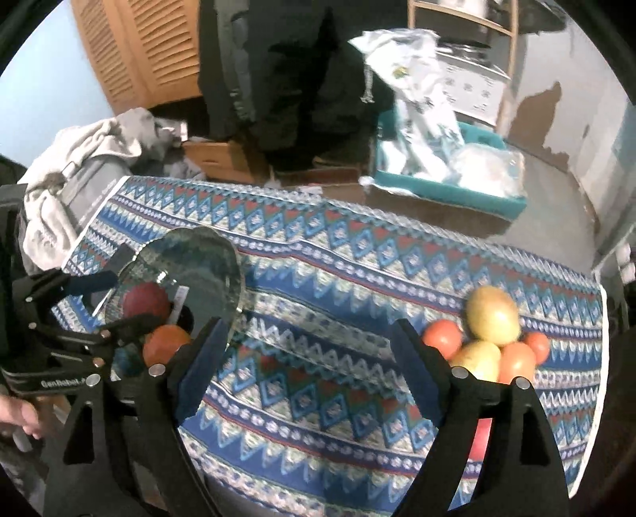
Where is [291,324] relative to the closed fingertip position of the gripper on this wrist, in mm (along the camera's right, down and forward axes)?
(-19, 37, 134)

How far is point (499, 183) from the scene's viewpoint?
1.257ft

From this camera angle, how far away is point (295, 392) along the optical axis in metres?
0.229

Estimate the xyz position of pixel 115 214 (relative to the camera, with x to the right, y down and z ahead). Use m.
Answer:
(-0.439, -0.097, 0.430)

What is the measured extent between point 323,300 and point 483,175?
429 mm

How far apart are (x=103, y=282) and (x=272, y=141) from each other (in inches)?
19.08

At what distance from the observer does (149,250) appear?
0.337 meters

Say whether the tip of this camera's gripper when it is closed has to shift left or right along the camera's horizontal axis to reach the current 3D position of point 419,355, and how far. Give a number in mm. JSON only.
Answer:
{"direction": "right", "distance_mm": 42}

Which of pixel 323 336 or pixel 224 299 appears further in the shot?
pixel 224 299

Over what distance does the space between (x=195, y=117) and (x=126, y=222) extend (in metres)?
0.659

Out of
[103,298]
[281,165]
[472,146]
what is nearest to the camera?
[103,298]

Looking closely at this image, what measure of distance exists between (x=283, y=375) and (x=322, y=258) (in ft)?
0.483

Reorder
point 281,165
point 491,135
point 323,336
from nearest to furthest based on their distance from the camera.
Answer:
1. point 323,336
2. point 491,135
3. point 281,165

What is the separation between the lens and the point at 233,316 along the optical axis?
24.7 centimetres

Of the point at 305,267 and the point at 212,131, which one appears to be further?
the point at 212,131

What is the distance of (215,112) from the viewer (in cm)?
55.4

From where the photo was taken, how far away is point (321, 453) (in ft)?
0.642

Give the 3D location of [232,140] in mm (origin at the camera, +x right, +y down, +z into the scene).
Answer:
(-262, -407, 761)

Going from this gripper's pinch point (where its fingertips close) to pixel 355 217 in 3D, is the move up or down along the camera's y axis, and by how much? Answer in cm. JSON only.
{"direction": "up", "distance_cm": 9.2}

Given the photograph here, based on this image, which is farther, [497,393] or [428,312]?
[428,312]

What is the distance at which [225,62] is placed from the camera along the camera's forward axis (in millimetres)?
418

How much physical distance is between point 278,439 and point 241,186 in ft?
1.254

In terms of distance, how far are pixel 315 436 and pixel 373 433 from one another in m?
0.063

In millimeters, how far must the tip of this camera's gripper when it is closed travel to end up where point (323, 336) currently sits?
143

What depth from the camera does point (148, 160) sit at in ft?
2.293

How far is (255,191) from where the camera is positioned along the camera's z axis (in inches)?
15.40

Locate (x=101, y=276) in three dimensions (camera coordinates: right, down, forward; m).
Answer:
(-0.192, 0.018, 0.169)
